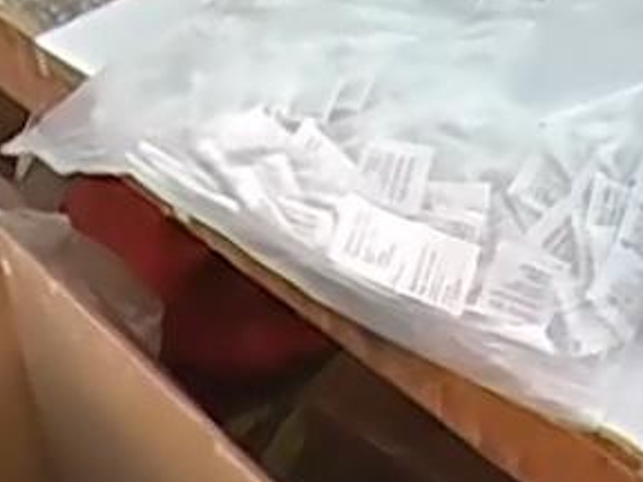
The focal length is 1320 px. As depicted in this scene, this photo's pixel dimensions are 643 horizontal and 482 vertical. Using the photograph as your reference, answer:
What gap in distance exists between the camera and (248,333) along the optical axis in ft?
4.19

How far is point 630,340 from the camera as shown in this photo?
71.2 cm

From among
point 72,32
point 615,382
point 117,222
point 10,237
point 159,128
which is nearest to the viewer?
point 615,382

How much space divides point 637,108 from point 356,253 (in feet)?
0.60

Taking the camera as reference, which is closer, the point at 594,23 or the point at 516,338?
the point at 516,338

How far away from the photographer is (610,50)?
800mm

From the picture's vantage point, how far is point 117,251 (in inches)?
47.79

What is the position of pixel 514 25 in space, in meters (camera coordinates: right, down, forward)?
(0.113, -0.126, 0.773)

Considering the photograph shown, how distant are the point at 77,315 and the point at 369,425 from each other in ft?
0.83

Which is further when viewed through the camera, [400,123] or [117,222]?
[117,222]

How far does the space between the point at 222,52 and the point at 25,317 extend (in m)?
0.35

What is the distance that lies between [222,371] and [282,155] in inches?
24.51

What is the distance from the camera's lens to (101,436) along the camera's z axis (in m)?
1.03

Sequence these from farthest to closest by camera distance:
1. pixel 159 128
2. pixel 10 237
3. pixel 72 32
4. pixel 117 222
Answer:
1. pixel 117 222
2. pixel 10 237
3. pixel 72 32
4. pixel 159 128

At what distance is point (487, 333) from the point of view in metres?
0.70

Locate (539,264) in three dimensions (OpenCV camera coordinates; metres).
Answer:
(0.116, 0.012, 0.698)

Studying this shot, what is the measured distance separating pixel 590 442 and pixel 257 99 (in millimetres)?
270

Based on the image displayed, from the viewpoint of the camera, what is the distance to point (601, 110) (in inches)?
28.80

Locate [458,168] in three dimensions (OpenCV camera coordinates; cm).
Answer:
(7.5, -4.0, 72.3)

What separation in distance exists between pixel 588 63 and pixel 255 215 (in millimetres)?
223

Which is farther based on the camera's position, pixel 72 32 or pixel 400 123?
pixel 72 32

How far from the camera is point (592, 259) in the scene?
0.70m

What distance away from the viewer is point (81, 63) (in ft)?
2.90
